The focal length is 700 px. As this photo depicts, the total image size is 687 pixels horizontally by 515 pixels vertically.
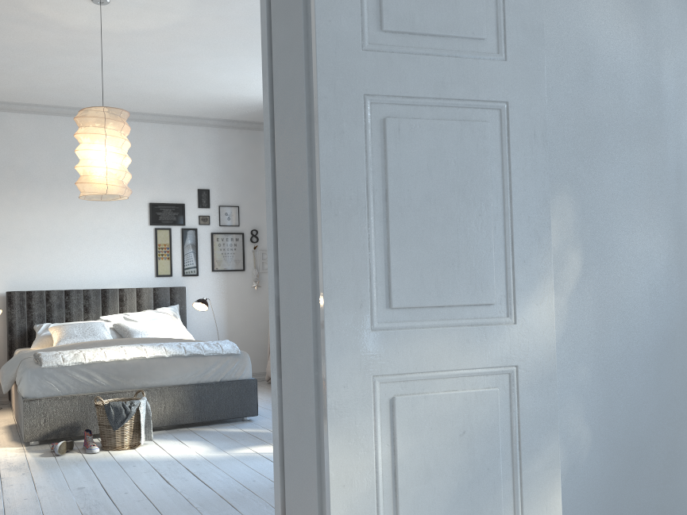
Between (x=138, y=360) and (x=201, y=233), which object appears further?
(x=201, y=233)

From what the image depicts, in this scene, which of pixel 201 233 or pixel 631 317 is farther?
pixel 201 233

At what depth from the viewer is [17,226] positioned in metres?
6.58

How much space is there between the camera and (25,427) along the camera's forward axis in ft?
14.9

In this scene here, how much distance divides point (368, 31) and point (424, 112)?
0.83 feet

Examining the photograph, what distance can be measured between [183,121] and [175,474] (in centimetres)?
446

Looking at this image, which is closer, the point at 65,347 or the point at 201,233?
the point at 65,347

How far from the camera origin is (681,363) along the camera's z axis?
245 centimetres

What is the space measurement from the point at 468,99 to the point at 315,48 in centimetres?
44

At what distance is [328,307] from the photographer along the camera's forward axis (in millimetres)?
1751

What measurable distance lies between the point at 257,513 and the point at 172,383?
6.96ft

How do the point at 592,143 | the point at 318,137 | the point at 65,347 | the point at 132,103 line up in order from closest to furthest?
the point at 318,137
the point at 592,143
the point at 65,347
the point at 132,103

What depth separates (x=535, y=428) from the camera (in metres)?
1.92

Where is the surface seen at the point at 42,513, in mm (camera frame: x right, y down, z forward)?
(-1379, 1176, 3156)

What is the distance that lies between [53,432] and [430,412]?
3608 mm

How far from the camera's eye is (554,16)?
2.25m

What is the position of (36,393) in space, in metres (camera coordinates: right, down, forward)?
(-2.04, 0.91, 4.58)

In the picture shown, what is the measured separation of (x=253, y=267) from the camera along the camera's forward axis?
7671 mm

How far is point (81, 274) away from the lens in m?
6.83

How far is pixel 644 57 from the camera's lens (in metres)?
2.44

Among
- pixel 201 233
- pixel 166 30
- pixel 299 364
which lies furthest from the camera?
pixel 201 233

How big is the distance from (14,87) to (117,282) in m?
2.04

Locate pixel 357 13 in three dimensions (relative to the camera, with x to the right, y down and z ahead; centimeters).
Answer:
(4, -62, 181)
